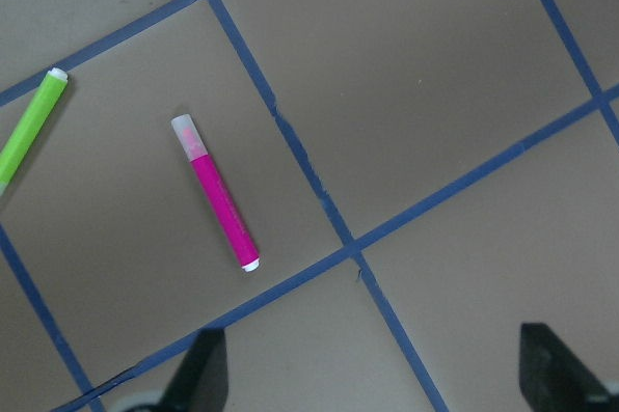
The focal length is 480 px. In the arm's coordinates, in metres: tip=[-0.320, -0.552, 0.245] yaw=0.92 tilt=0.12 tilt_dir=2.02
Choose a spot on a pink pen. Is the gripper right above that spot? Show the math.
Pink pen: at (218, 194)
Going straight down, the gripper lands at: (334, 234)
Gap right in the picture ≈ -0.089 m
Gap up in the picture ≈ 0.035 m
Picture right, in the arm's axes = (cos(yaw), sin(yaw)) = (cos(0.92), sin(0.92)) = (0.606, 0.796)
Picture up, in the arm's axes = (-sin(yaw), cos(yaw)) = (-0.796, 0.606)
Move = gap right × picture right + gap up × picture up = -0.089 × (0.606, 0.796) + 0.035 × (-0.796, 0.606) = (-0.082, -0.050) m
Goal = tip + move = (-0.320, -0.552) + (-0.082, -0.050) = (-0.402, -0.602) m
Distance to move = √((-0.082)² + (-0.050)²) = 0.096 m
Lined up (within 0.02 m)? 0.096 ≥ 0.02, so no
